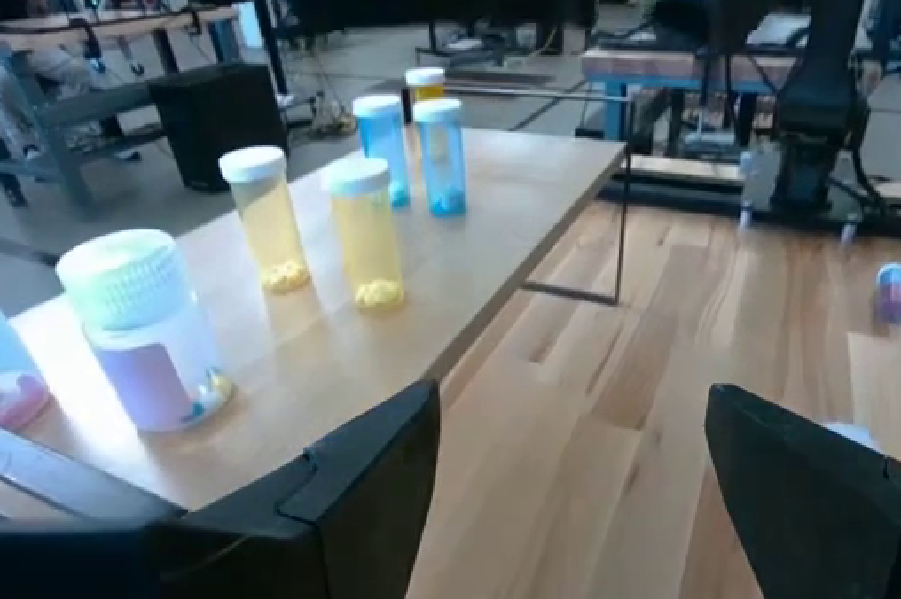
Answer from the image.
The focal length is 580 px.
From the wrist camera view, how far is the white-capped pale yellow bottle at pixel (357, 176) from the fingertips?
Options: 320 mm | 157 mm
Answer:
157 mm
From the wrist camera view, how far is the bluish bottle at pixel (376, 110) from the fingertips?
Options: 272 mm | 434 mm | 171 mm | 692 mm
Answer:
272 mm
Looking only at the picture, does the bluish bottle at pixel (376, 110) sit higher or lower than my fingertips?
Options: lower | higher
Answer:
higher
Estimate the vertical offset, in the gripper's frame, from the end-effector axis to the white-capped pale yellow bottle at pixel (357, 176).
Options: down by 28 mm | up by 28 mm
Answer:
up by 28 mm
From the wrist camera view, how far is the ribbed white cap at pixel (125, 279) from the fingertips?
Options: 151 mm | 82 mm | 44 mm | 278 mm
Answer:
151 mm
